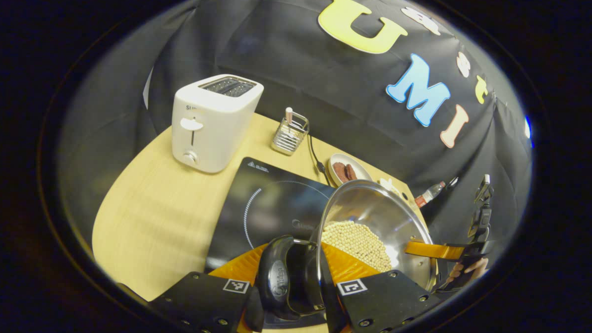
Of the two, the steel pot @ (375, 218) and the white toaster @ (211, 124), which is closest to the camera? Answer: white toaster
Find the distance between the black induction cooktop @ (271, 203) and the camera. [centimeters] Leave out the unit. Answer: 25.3
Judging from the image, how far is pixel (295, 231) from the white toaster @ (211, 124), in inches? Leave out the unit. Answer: 9.0
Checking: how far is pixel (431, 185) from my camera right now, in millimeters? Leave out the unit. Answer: 828
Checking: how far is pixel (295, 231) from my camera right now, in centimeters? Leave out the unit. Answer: 23.3
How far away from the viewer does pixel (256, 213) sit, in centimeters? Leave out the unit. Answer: 22.7
